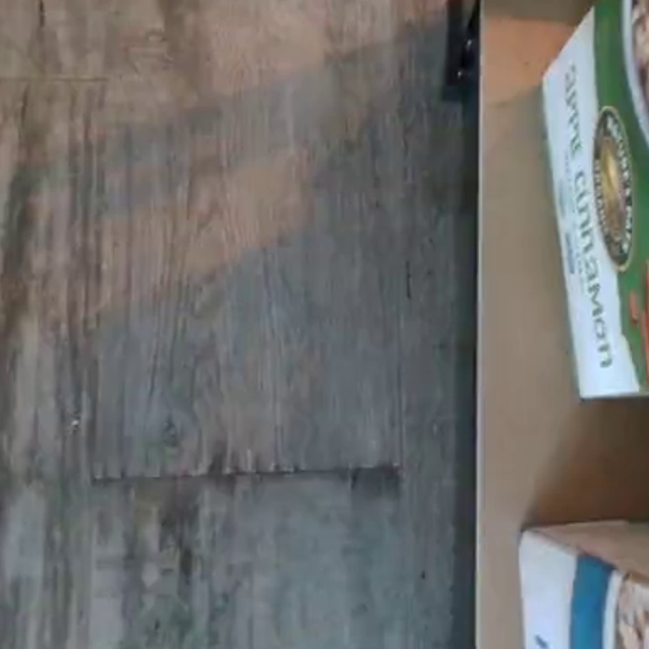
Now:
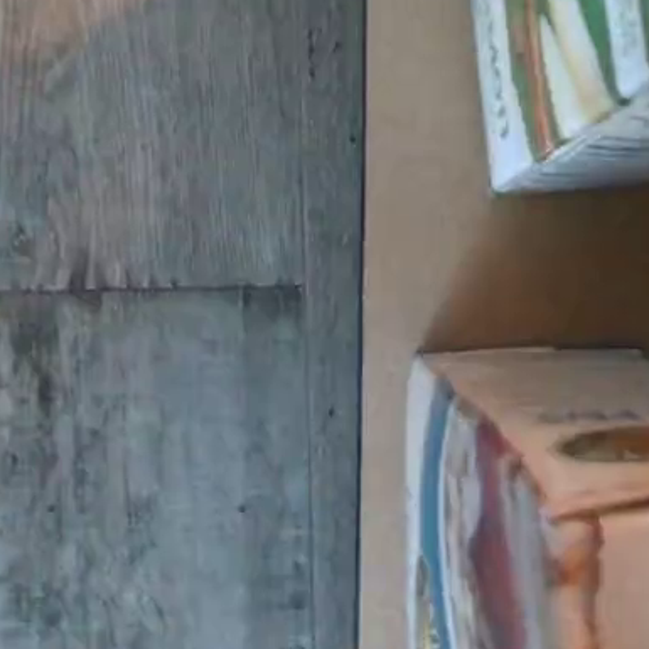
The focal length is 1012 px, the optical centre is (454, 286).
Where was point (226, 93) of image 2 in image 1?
[340, 311]
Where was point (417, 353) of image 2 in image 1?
[523, 528]
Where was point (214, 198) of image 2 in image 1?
[329, 396]
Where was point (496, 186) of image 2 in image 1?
[585, 394]
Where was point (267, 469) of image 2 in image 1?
[371, 627]
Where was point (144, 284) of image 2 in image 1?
[270, 468]
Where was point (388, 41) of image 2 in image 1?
[497, 285]
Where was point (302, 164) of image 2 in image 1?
[400, 368]
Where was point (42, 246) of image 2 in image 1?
[188, 439]
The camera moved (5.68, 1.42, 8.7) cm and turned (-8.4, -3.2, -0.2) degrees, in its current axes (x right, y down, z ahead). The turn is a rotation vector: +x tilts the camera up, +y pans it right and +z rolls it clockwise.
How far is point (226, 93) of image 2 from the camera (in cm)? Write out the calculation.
Match in image 1: (340, 311)
Lens distortion: small
Without the rotation = (340, 311) rotated by (8.4, 3.2, 0.2) degrees = (397, 162)
Shift in x = 397 - 226 = 171 px
Pixels from centre = 397 - 454 = -57 px
Depth = (focal length * move right - pixels from centre * move ahead) / shift = (1012 * 5.68 - (-57) * 8.7) / 171 = (5748.16 - (-495.9)) / 171 = 6244.06 / 171 = 36.5 cm
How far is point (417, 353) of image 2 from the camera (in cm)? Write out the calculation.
Match in image 1: (523, 528)
Lens distortion: small
Without the rotation = (523, 528) rotated by (8.4, 3.2, 0.2) degrees = (577, 377)
Shift in x = 577 - 417 = 160 px
Pixels from centre = 577 - 454 = 123 px
Depth = (focal length * move right - pixels from centre * move ahead) / shift = (1012 * 5.68 - 123 * 8.7) / 160 = (5748.16 - 1070.1) / 160 = 4678.06 / 160 = 29.2 cm
